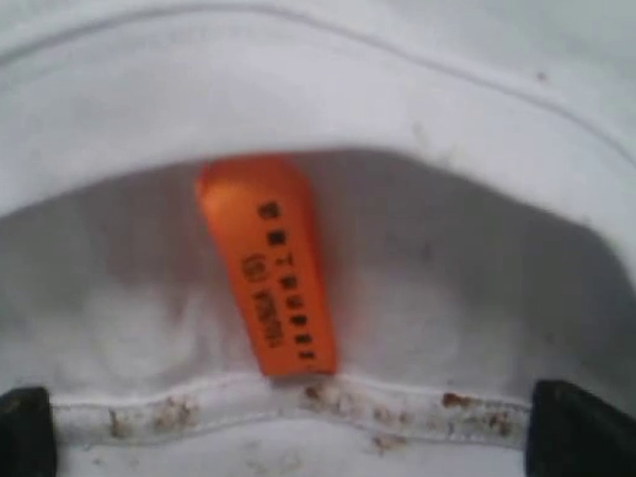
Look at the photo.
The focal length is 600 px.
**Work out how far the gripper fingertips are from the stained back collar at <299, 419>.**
Around 0.003 meters to the stained back collar at <299, 419>.

